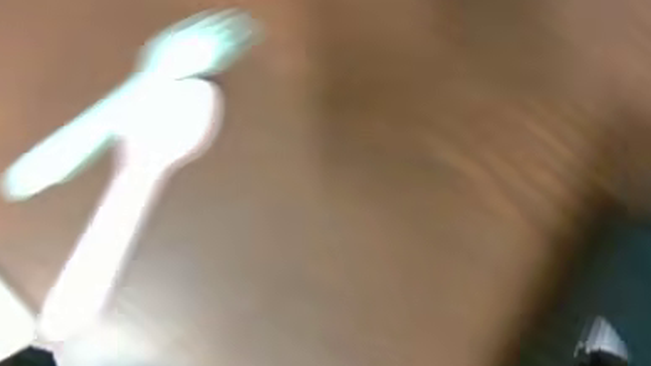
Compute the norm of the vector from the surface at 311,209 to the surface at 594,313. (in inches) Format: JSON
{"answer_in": 7.6}

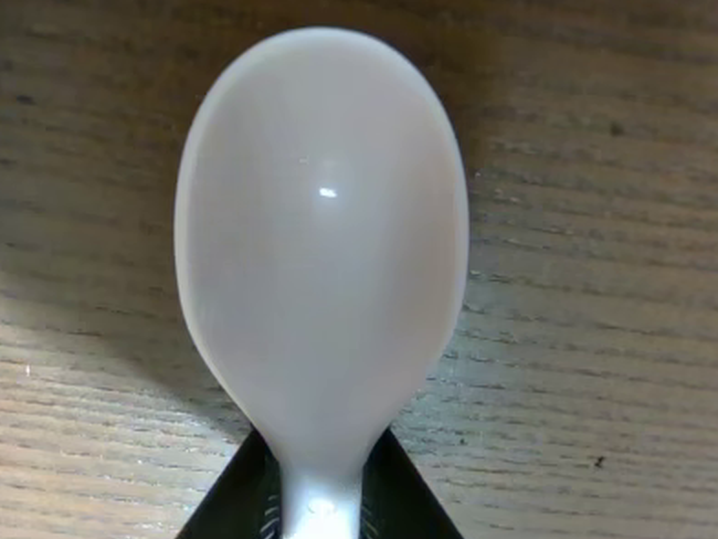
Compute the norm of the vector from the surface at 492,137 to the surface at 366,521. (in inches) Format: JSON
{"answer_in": 2.1}

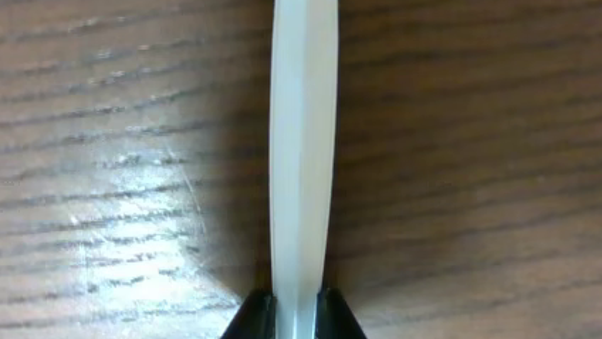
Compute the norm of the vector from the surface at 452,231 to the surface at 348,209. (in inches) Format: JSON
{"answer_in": 0.8}

